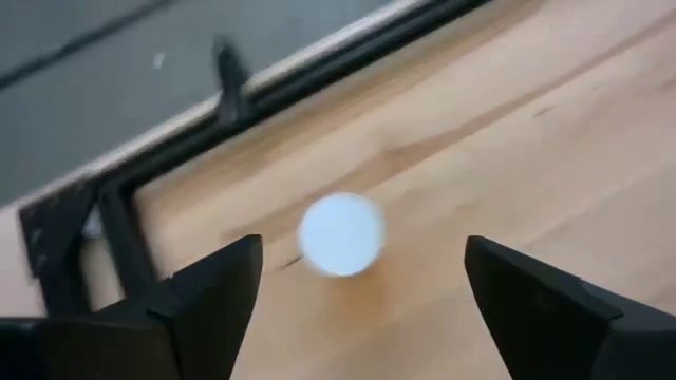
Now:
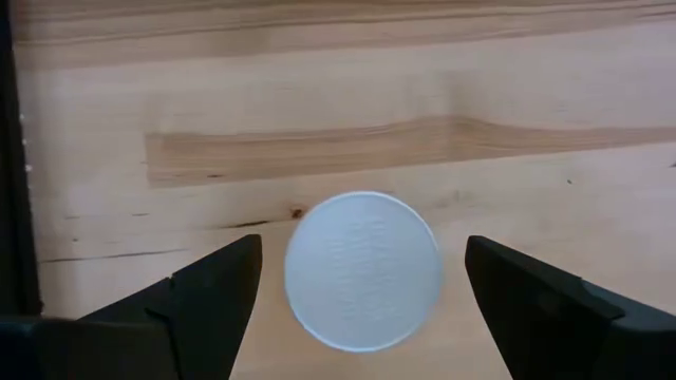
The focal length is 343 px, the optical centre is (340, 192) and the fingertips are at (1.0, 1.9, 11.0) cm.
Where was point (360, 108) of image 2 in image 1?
[330, 170]
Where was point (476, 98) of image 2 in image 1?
[399, 132]
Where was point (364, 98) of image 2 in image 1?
[330, 164]
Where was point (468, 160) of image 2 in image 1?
[405, 171]
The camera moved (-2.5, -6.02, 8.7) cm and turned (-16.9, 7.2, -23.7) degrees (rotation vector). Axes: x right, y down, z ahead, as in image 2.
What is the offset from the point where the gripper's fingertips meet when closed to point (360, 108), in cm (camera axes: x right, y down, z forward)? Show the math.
In image 1: (330, 170)
Lens distortion: small
Without the rotation = (330, 170) rotated by (16.9, -7.2, 23.7) degrees = (318, 54)
Shift in y = 54 − 108 = -54 px
Pixels from centre = 54 − 192 = -138 px
Depth = (focal length × move down − pixels from centre × move ahead) ÷ shift = (343 × (-6.02) − (-138) × 8.7) ÷ (-54) = (-2064.86 − (-1200.6)) ÷ (-54) = -864.26 ÷ (-54) = 16.0 cm
Right of the camera = (x − centre x) × depth ÷ focal length = (360 − 340) × 16.0 ÷ 343 = 0.9 cm
Down from the camera = (y − centre y) × depth ÷ focal length = (108 − 192) × 16.0 ÷ 343 = -3.9 cm
From the fingertips = (right, down, depth) − fingertips = (0.9, -3.9, 16.0) − (1.0, 1.9, 11.0) = (-0.1, -5.8, 5.0) cm
If I closed now, would that point be between the fingertips? no
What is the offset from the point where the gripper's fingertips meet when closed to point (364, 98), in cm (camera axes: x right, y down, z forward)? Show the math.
In image 1: (330, 164)
Lens distortion: small
Without the rotation = (330, 164) rotated by (16.9, -7.2, 23.7) degrees = (320, 47)
Shift in y = 47 − 98 = -51 px
Pixels from centre = 47 − 192 = -145 px
Depth = (focal length × move down − pixels from centre × move ahead) ÷ shift = (343 × (-6.02) − (-145) × 8.7) ÷ (-51) = (-2064.86 − (-1261.5)) ÷ (-51) = -803.36 ÷ (-51) = 15.8 cm
Right of the camera = (x − centre x) × depth ÷ focal length = (364 − 340) × 15.8 ÷ 343 = 1.1 cm
Down from the camera = (y − centre y) × depth ÷ focal length = (98 − 192) × 15.8 ÷ 343 = -4.3 cm
From the fingertips = (right, down, depth) − fingertips = (1.1, -4.3, 15.8) − (1.0, 1.9, 11.0) = (0.1, -6.2, 4.8) cm
If I closed now, would that point be between the fingertips? no
